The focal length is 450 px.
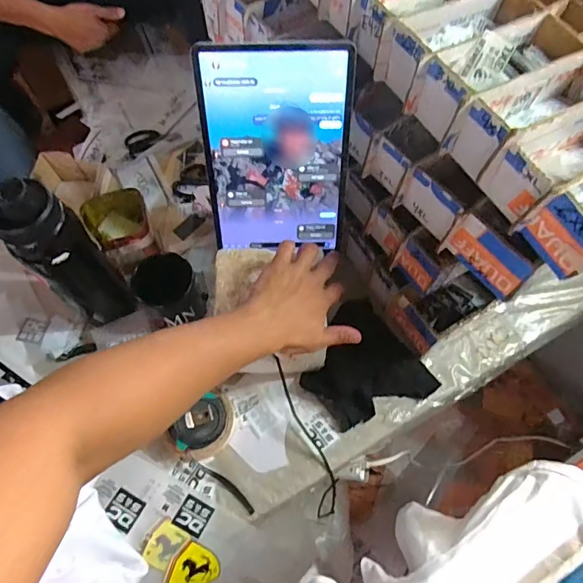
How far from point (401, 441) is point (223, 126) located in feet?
3.434

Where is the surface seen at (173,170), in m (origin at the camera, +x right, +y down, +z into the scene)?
(-0.207, -0.211, 0.793)

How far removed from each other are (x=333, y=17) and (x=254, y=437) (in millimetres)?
542

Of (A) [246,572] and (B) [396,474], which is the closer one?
(A) [246,572]

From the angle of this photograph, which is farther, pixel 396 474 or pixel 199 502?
pixel 396 474

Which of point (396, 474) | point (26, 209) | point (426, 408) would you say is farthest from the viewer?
point (396, 474)

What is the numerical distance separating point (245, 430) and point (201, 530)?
0.124 metres

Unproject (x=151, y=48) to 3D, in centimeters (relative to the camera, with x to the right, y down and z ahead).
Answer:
(-31.2, -54.2, 101.0)

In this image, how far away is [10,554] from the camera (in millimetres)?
219

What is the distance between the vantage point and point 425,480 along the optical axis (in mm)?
1227

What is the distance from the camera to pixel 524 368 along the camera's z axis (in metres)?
1.341

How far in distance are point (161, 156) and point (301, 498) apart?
0.703 metres

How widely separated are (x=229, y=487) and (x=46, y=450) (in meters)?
0.336

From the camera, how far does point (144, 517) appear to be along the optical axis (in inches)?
20.50

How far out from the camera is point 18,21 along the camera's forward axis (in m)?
0.830

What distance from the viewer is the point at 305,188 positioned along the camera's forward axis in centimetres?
54.5

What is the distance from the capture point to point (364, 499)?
48.05 inches

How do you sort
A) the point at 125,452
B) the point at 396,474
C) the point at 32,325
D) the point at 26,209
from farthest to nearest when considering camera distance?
the point at 396,474, the point at 32,325, the point at 26,209, the point at 125,452

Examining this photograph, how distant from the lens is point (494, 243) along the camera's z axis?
0.466m

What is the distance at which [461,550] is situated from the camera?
1.386 feet

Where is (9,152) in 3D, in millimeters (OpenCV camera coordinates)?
(-736, -363, 1182)

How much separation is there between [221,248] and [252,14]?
12.30 inches
